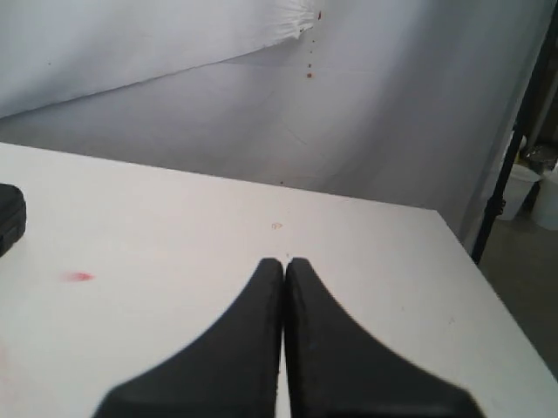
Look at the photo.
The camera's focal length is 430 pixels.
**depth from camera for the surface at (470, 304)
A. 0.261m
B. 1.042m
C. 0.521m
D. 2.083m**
C

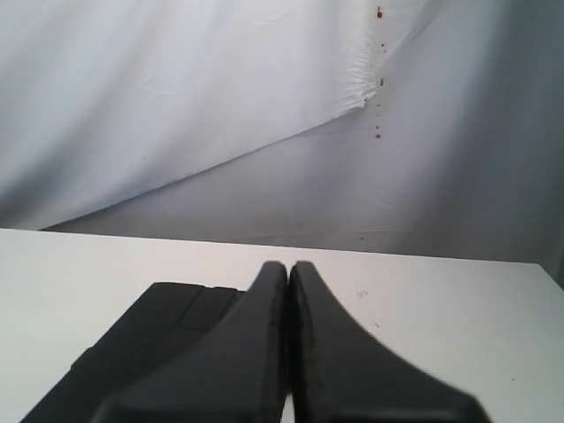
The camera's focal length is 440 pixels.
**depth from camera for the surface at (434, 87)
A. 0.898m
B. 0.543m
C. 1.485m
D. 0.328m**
A

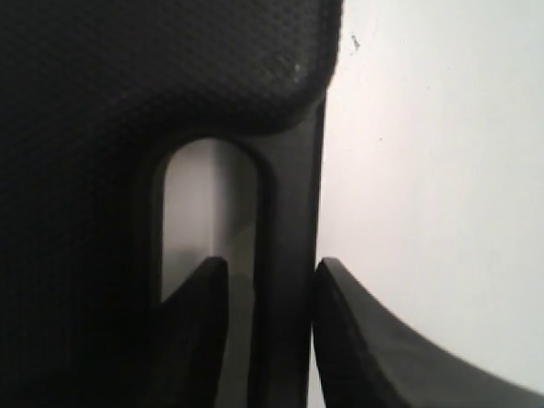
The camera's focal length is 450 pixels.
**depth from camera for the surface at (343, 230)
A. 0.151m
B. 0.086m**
A

